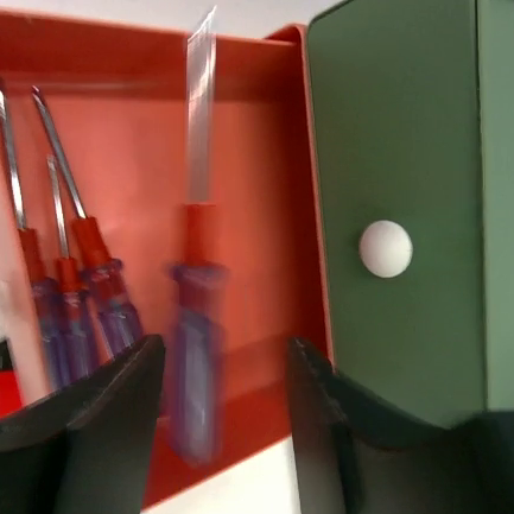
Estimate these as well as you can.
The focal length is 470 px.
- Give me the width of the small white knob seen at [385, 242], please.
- 0.8 in.
